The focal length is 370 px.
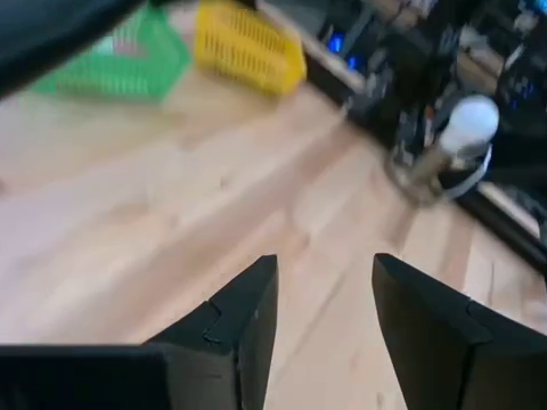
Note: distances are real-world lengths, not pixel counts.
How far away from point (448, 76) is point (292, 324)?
420 millimetres

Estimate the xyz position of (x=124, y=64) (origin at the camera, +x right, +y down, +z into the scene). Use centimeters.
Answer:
(-13.6, -12.9, 34.7)

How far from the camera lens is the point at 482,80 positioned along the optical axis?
155.3 centimetres

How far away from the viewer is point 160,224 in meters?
0.299

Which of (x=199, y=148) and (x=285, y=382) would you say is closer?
(x=285, y=382)

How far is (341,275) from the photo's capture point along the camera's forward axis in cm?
35.4

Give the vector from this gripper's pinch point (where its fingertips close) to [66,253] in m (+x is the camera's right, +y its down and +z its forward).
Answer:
(-0.153, 0.012, 0.143)

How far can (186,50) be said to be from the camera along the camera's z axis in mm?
381

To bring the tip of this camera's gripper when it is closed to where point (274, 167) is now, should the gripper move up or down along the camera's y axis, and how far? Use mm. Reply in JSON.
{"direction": "up", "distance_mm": 62}

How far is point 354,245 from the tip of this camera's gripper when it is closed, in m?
0.297

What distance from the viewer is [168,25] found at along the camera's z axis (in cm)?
40.2

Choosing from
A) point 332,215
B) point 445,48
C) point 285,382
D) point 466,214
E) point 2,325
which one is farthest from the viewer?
point 466,214

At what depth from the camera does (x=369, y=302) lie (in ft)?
1.143

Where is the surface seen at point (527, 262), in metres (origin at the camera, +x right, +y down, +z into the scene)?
(0.405, 0.092, 0.560)

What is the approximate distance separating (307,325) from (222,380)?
0.259m

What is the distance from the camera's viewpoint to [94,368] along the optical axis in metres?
0.036

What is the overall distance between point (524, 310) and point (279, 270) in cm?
36.6

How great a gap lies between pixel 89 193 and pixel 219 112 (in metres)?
0.199

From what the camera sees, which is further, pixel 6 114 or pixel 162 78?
pixel 162 78

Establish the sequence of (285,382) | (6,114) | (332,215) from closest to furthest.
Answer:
(285,382), (6,114), (332,215)

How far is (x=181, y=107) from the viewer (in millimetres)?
416

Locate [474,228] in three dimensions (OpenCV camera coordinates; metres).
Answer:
(0.313, 0.036, 0.555)

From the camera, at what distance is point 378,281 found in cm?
9.9

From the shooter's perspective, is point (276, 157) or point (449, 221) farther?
point (449, 221)

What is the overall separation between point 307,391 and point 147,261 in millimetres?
148

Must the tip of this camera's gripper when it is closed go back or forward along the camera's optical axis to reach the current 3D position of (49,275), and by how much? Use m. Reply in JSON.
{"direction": "forward", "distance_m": 0.129}

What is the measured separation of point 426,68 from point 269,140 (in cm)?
24.8
